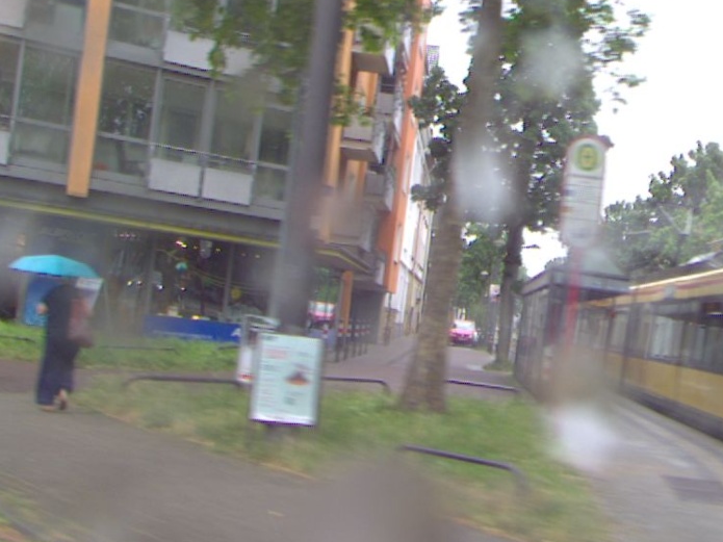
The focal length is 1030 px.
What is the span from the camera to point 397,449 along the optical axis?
33.4 ft

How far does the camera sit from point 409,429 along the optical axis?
1190 centimetres

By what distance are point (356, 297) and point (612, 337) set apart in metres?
17.3

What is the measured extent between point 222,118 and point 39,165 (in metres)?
4.46

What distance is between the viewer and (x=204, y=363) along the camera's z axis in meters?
20.5

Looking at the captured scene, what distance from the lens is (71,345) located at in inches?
473

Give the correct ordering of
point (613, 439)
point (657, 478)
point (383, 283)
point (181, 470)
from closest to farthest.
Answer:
1. point (181, 470)
2. point (657, 478)
3. point (613, 439)
4. point (383, 283)

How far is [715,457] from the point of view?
12.2m

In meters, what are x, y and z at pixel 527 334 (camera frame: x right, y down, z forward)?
(3.97, 1.45, 24.04)

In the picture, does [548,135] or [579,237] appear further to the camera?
[548,135]

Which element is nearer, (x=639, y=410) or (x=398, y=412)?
(x=398, y=412)

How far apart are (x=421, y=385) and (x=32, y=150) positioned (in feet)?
43.4

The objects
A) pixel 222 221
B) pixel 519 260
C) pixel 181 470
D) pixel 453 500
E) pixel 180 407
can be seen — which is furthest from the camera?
pixel 519 260

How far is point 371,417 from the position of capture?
40.8ft

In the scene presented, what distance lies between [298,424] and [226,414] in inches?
68.7

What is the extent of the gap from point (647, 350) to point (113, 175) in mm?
12337

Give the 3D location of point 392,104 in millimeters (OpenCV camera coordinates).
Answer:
(1182, -5614, 36802)

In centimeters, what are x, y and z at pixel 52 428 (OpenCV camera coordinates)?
(-311, 157, 1102)

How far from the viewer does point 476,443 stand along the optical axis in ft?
37.5

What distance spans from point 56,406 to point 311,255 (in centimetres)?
375

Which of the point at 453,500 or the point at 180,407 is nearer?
the point at 453,500

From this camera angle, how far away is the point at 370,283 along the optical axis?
3684 centimetres

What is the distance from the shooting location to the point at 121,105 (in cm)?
2371
